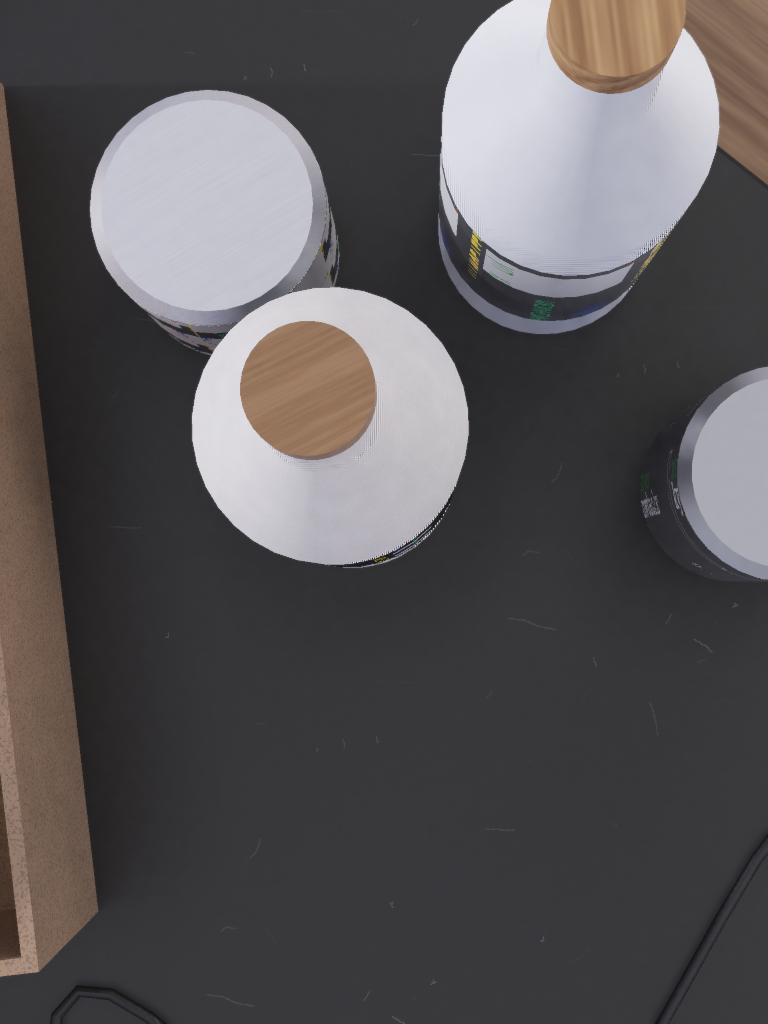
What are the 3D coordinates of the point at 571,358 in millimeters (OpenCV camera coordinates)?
(67, -55, 780)

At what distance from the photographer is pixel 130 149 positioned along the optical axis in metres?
0.68

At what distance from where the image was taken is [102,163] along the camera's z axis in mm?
678

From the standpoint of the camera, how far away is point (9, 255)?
757mm

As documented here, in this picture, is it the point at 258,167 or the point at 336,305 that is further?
the point at 258,167

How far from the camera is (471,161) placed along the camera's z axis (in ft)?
1.92

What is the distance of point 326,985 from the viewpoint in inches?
30.51

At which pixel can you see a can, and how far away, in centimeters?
(211, 213), 67.4 centimeters

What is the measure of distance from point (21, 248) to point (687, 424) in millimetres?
263

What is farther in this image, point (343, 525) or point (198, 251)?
point (198, 251)

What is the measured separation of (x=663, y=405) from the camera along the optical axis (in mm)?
779

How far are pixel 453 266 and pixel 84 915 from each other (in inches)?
10.13

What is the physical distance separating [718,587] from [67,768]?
0.24 m

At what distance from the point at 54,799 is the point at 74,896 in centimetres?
3.8

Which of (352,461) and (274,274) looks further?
(274,274)

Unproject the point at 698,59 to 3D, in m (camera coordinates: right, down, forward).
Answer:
(0.085, -0.123, 0.588)

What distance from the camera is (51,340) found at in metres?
0.78

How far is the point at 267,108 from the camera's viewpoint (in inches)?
26.67
